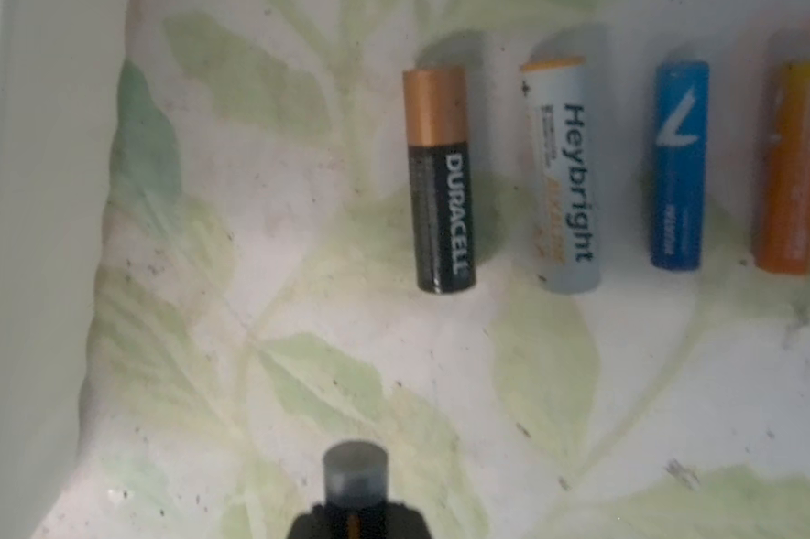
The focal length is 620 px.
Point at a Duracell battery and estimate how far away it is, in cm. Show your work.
Location: (435, 89)
Edges: (433, 69), (447, 292)
Size in the image = sqrt((447 - 433)**2 + (292 - 69)**2) = 223 px
Real size ~ 4.6 cm
Distance from the camera = focal length * real size / size in the image = 620 * 4.6 / 223 = 12.8 cm
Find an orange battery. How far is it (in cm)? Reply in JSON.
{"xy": [807, 78], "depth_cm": 12.8}
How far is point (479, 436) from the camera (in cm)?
15.7
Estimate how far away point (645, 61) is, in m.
0.138
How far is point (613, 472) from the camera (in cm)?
15.5
